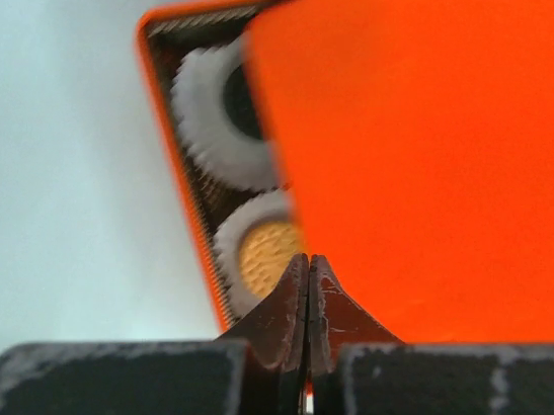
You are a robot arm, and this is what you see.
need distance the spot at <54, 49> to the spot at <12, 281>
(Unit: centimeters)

About 12.9cm apart.

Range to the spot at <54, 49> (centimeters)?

I'd estimate 24.7cm.

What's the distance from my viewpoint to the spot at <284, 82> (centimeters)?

19.6cm or so.

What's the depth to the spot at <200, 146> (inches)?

Looks like 10.1in.

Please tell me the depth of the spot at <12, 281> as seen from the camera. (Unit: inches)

Roughly 9.8in from the viewpoint.

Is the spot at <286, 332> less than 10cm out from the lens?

yes

